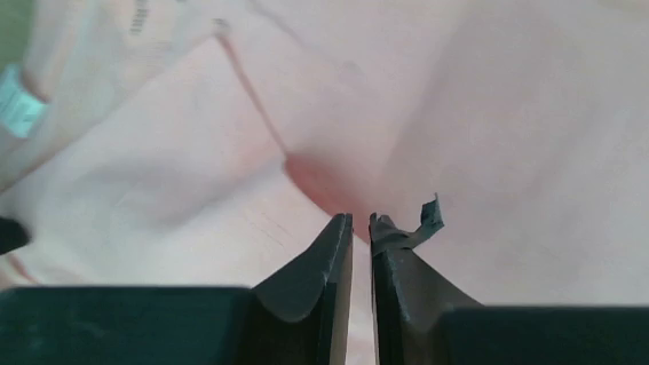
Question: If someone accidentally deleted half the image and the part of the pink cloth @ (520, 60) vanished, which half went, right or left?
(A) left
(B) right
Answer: B

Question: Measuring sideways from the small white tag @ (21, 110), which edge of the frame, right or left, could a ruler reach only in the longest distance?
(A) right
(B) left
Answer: A

